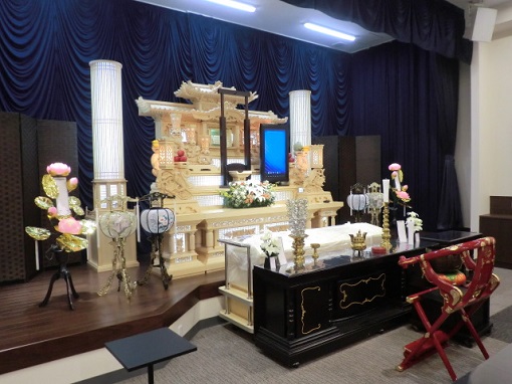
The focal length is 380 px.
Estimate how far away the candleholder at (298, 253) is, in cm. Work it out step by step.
Edge pixels: (298, 235), (299, 270)
True size ~ 29.4 cm
Apparent size = sqrt((299 - 298)**2 + (270 - 235)**2) = 35 px
Depth = focal length * true size / apparent size = 380 * 29.4 / 35 = 319.2 cm
